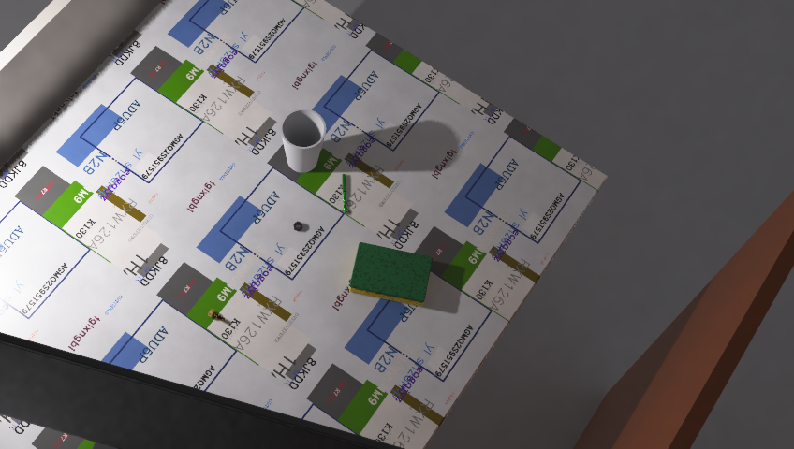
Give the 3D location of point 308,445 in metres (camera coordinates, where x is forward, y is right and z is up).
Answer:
(1.159, -0.089, -0.223)

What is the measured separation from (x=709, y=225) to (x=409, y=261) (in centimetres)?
125.2

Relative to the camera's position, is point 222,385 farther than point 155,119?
No

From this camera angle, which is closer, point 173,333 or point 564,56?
point 173,333

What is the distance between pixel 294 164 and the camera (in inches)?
69.45

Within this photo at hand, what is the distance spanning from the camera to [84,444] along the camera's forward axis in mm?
1590

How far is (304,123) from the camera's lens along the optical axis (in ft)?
5.753

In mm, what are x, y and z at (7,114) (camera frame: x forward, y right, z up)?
(1722, -582, 165)

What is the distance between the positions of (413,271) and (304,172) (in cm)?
23.9

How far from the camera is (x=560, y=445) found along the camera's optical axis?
2487 mm

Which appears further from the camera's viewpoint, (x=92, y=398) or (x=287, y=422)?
(x=92, y=398)

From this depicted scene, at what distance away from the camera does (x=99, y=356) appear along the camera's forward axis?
64.69 inches

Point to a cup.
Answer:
(302, 134)

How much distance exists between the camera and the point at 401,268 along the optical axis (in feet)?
5.620

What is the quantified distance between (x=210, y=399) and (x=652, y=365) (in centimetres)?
106.6

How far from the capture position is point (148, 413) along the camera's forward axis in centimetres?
122.2

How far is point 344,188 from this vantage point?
1.780 meters

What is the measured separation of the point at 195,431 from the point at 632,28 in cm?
203.6
